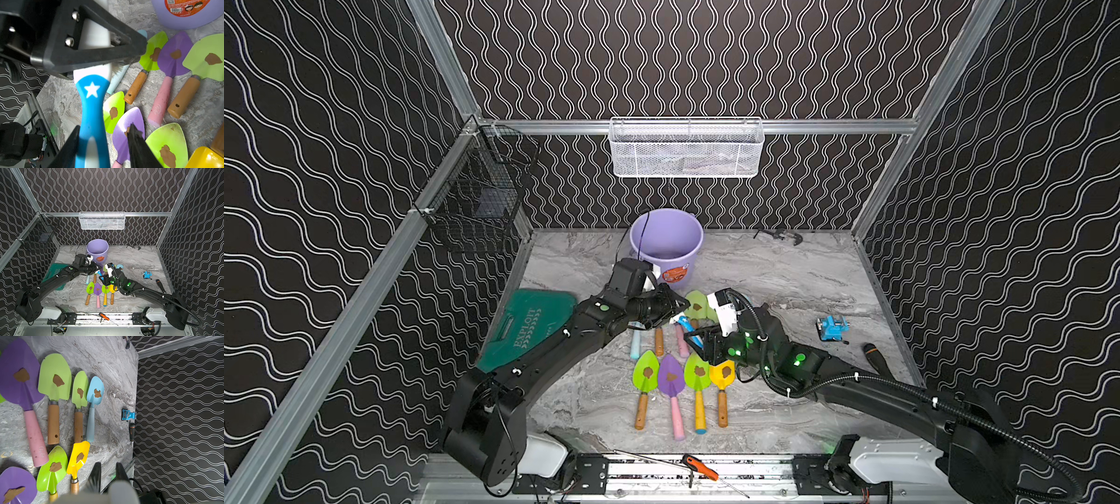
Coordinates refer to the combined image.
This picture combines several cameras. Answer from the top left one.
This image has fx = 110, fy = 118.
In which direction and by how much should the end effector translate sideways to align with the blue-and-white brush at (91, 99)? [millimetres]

16 millimetres to the left.

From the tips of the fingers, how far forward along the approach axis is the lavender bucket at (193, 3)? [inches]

About 7 inches, forward only.

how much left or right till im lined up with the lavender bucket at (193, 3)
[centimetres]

Just about 16 centimetres to the right.

